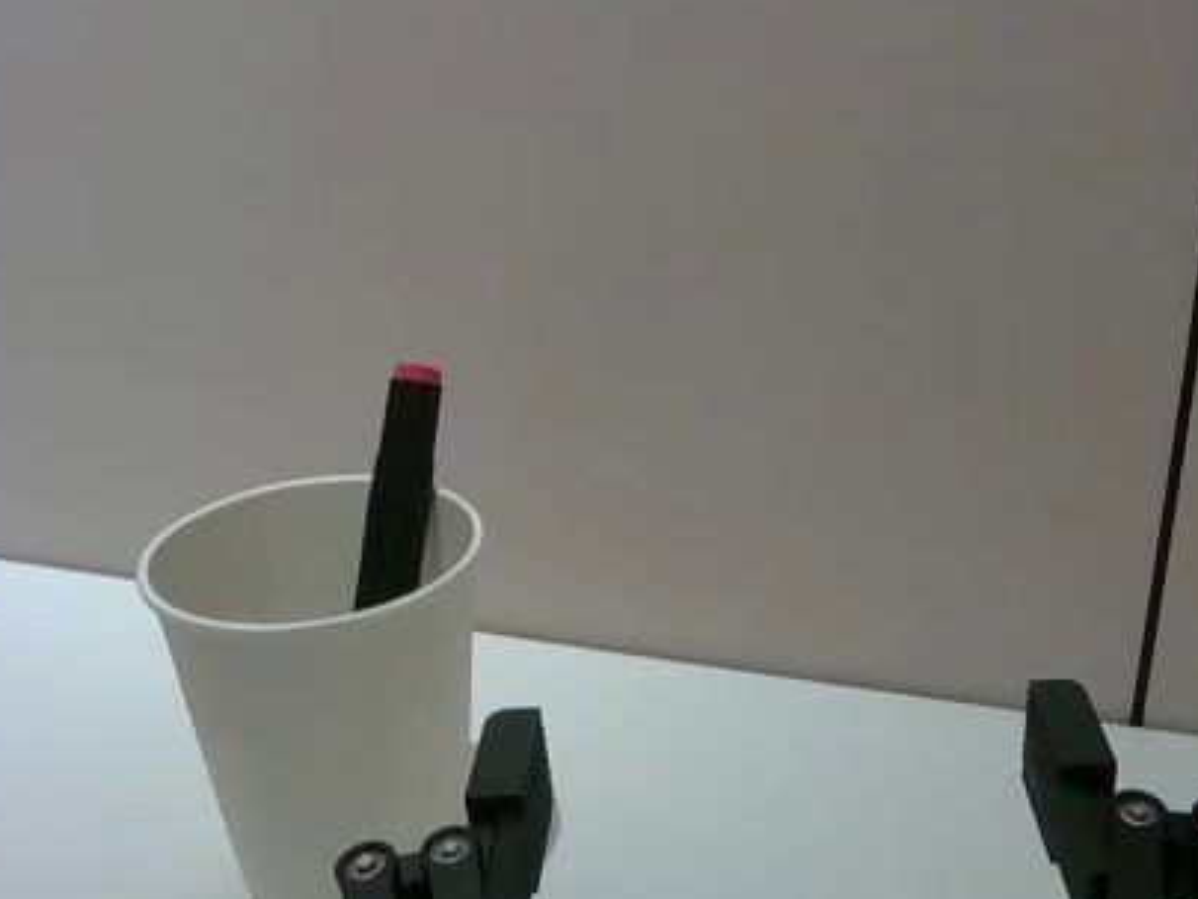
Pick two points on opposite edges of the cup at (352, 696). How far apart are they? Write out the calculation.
True span ~ 7.5 cm
Endpoints: (199, 752), (470, 654)
Apparent span = sqrt((470 - 199)**2 + (752 - 654)**2) = 288 px
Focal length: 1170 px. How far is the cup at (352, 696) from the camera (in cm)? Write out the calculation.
Depth = focal length * true span / apparent span = 1170 * 7.5 / 288 = 30.5 cm
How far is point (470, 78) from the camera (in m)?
0.410
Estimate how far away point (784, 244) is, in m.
0.409
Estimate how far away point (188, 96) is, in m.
0.435
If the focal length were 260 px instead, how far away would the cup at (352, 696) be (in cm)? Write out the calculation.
Depth = focal length * true span / apparent span = 260 * 7.5 / 288 = 6.8 cm
